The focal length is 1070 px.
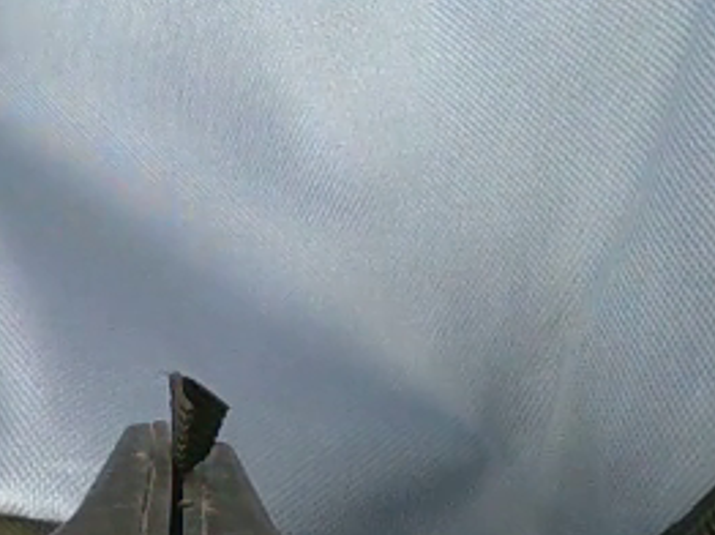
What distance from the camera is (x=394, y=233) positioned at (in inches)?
7.96

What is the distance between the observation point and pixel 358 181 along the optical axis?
20.5cm

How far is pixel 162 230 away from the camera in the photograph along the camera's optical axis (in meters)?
0.223

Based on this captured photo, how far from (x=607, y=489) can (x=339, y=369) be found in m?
0.052

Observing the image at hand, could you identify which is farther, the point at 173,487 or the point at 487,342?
the point at 487,342

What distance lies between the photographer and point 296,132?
21.3cm

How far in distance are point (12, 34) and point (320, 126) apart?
0.293ft

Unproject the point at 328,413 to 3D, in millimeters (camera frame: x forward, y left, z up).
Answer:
(200, 6, -27)

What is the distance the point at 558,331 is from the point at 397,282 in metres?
0.031

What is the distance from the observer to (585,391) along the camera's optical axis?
0.187 metres

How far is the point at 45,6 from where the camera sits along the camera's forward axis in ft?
0.810

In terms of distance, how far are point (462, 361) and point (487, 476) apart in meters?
0.021

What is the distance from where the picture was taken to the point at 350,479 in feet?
0.638

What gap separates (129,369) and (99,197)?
44 millimetres

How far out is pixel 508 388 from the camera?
19.3cm

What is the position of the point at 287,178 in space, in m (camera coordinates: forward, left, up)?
(0.213, 0.014, 0.017)

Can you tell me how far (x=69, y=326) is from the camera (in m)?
0.214

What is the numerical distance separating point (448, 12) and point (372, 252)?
45mm

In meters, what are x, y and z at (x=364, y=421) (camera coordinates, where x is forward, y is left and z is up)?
(0.198, -0.001, -0.029)
